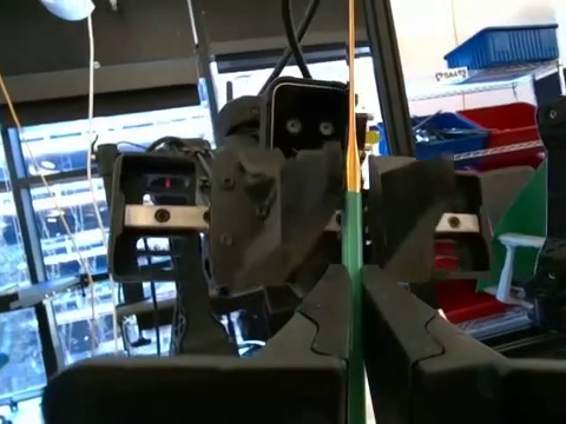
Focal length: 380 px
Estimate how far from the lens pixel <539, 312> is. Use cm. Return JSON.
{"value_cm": 63}

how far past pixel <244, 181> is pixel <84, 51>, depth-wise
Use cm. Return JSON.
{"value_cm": 301}

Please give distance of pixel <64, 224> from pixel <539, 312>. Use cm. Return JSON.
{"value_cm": 345}

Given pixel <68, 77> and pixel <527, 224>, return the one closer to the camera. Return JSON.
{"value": "pixel <527, 224>"}

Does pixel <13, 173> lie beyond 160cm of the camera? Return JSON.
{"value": true}

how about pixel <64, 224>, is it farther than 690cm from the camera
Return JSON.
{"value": false}

